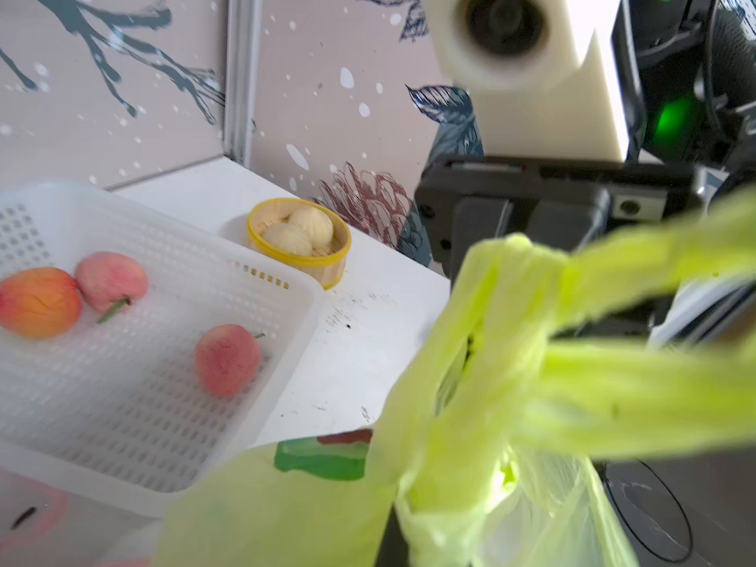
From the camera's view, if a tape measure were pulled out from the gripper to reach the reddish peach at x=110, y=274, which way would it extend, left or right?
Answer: left
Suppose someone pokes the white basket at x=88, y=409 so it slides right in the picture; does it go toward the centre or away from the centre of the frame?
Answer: toward the centre
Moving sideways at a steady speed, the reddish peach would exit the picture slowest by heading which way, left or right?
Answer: right
